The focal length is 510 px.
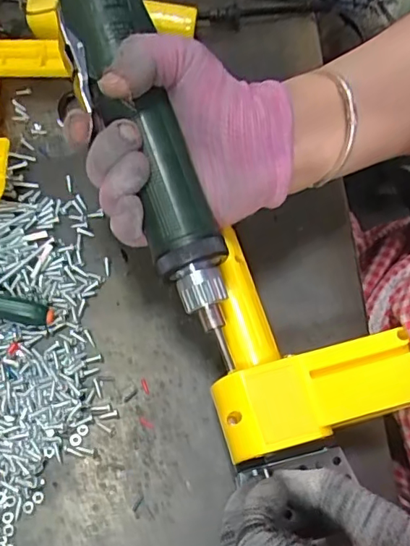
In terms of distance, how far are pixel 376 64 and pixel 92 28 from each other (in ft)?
0.571

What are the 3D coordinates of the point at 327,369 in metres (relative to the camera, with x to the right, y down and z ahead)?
(0.067, 0.058, 0.286)

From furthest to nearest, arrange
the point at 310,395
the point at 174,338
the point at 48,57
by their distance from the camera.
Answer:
the point at 48,57
the point at 174,338
the point at 310,395

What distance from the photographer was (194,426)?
0.317 m

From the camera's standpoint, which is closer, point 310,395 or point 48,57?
point 310,395

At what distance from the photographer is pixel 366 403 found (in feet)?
0.924

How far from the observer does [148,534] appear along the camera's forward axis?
28.0 cm

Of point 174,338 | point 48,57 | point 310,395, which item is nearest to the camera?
point 310,395

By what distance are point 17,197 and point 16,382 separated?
0.508ft

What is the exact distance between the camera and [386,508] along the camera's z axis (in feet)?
0.747

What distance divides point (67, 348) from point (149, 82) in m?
0.170

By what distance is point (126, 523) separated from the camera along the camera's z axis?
11.08 inches

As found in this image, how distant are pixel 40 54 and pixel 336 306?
0.319 m

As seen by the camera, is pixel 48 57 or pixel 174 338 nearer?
pixel 174 338

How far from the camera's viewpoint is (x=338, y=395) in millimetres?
282

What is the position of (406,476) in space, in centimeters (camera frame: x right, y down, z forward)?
(14.1, 14.7, 35.3)

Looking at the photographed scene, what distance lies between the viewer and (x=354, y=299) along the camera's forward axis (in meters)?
0.370

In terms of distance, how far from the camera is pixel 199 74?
0.301 meters

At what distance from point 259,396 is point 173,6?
37.1 centimetres

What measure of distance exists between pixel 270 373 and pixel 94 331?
5.23 inches

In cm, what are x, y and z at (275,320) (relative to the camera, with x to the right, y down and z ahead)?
(4.7, 3.8, 35.7)

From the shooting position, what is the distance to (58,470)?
29.6 cm
